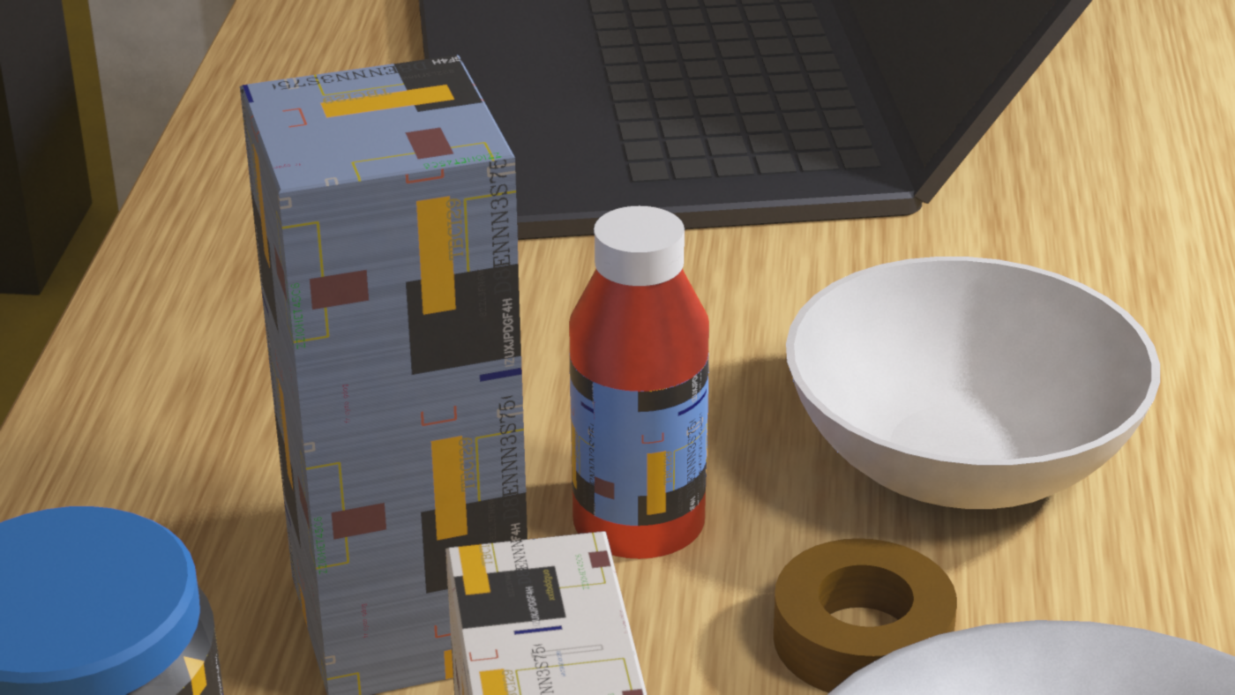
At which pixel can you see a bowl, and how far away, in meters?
(971,377), 0.899 meters

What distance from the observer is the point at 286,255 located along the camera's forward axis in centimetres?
66.2

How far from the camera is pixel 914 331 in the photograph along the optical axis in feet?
2.96

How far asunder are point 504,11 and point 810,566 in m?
0.46

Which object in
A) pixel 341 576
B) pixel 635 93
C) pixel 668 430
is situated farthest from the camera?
pixel 635 93

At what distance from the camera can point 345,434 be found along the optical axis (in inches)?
27.64

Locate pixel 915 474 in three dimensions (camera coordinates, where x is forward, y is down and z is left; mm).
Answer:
(802, 44, -103)

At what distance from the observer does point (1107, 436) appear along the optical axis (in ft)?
2.63

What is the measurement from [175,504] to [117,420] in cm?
6.1

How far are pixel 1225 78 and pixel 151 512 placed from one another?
577 millimetres

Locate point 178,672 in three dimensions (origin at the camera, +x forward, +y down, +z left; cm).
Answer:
(63.8, 9.0, 12.1)

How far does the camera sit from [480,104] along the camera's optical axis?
0.69 meters

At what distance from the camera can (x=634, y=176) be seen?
102.1 centimetres

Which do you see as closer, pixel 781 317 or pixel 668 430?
pixel 668 430

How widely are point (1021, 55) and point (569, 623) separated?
51.3 centimetres

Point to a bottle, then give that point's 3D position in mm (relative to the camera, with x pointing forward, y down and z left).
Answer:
(639, 390), at (780, 14, -7)

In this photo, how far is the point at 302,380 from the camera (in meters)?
0.69

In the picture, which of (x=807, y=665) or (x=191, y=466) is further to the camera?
(x=191, y=466)

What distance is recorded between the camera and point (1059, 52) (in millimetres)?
1148
